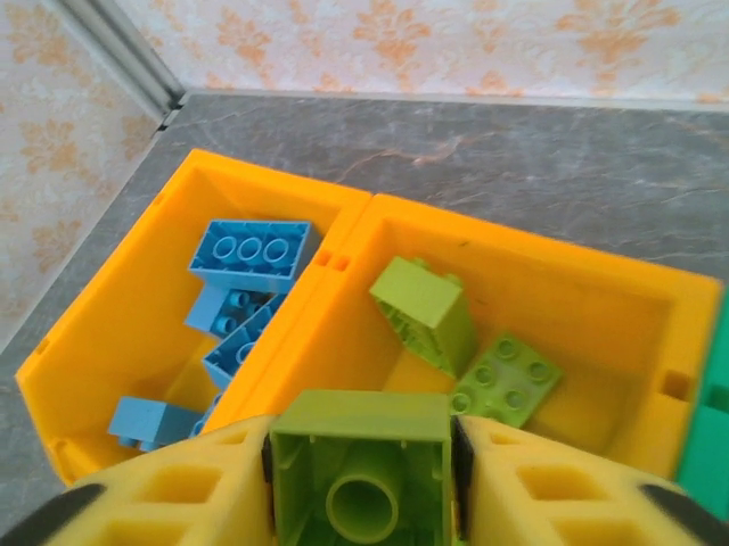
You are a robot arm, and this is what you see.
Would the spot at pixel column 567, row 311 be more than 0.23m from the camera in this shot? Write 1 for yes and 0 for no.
0

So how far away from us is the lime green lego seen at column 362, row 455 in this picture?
around 0.08m

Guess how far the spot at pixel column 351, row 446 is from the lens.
around 0.08m

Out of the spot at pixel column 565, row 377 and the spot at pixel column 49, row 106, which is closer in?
the spot at pixel column 565, row 377

